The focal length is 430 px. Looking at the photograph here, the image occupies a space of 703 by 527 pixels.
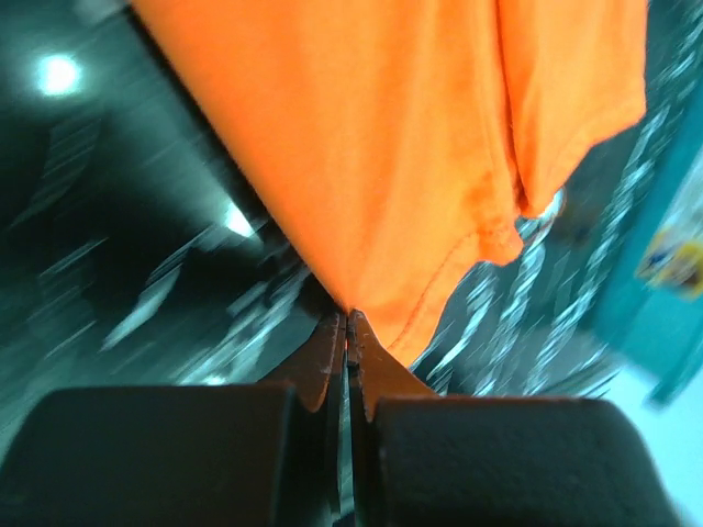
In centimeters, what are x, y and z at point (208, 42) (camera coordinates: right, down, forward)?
(-3.2, -5.0, 9.3)

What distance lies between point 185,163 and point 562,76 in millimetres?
165

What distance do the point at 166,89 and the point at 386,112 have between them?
0.216 feet

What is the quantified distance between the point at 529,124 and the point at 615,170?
0.547ft

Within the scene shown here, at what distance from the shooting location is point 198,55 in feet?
0.308

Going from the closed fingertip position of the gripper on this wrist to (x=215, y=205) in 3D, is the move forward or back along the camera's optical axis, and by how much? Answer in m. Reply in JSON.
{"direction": "back", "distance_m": 0.032}

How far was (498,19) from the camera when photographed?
0.156 meters

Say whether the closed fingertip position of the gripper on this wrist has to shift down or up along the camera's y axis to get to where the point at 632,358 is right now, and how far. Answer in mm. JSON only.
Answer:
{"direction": "down", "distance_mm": 64}

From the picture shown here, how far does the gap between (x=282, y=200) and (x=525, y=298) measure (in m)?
0.217

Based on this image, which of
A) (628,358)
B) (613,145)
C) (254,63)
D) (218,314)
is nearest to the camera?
(254,63)

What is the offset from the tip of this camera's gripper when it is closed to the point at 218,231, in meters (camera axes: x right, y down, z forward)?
(-0.036, -0.030, -0.028)

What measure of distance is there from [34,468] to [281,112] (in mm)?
97

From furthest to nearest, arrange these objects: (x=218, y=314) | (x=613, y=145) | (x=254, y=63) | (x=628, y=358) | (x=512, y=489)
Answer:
(x=628, y=358)
(x=613, y=145)
(x=218, y=314)
(x=254, y=63)
(x=512, y=489)

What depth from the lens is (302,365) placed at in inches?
3.70

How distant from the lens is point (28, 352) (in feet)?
0.331

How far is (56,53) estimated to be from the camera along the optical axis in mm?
83

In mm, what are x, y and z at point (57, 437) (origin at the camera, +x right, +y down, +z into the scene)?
(-22, 12, 31)

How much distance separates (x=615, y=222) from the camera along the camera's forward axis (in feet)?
1.133

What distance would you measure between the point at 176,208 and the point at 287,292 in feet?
0.162

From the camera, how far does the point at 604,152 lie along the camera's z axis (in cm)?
27.6

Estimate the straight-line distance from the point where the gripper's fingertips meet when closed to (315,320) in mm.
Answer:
17

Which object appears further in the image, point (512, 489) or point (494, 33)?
point (494, 33)

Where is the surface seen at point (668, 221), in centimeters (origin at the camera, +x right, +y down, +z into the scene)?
(25.8, -3.8, 34.7)

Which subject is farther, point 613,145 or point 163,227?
point 613,145

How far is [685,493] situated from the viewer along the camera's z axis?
1.915 feet

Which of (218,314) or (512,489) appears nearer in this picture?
(512,489)

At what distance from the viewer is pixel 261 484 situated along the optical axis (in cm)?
3.0
